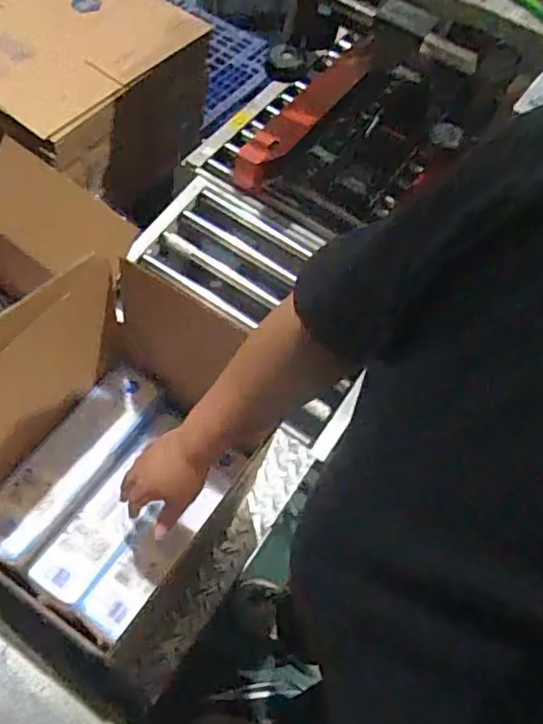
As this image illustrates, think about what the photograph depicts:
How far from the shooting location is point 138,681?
2.729 ft

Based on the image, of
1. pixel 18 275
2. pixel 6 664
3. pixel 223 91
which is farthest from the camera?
pixel 223 91

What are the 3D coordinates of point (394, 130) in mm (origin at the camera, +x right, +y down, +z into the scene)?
(282, -552, 1476)

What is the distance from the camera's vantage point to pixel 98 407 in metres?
0.791

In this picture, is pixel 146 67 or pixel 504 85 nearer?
pixel 504 85

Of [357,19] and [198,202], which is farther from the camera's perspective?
[198,202]

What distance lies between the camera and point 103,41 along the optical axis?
1.397m

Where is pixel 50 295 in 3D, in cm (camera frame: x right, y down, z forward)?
(-25.1, -7.5, 63.3)

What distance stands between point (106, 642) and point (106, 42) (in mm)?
1341

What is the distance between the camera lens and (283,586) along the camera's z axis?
1306 mm

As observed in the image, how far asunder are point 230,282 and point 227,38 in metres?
1.316

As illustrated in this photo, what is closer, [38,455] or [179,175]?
[38,455]

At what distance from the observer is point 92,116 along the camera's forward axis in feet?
4.395

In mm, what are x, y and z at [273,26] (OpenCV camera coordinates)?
(-11, -1293, 2331)

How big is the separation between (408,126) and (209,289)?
0.665 m

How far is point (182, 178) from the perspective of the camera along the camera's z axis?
53.05 inches

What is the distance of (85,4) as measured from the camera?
1.457m

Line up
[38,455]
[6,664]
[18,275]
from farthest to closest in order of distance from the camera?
[18,275] → [38,455] → [6,664]

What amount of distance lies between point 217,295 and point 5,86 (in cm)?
69.7

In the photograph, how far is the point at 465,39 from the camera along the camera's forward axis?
0.992 meters

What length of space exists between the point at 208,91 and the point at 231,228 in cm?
93.2

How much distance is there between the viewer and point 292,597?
130.6 centimetres

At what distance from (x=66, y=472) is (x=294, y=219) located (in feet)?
2.731
